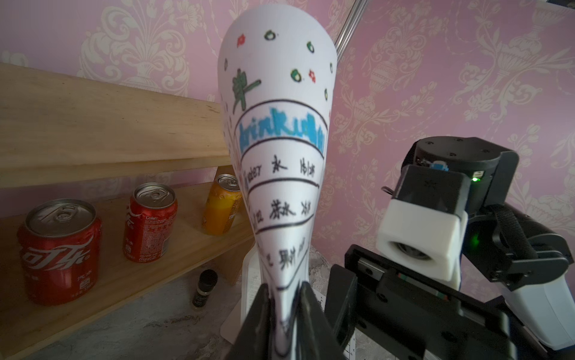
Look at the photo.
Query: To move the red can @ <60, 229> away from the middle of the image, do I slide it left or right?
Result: left
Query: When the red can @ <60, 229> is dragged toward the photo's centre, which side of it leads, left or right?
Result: right
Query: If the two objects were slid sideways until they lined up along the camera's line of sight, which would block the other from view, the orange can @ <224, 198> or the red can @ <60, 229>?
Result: the red can
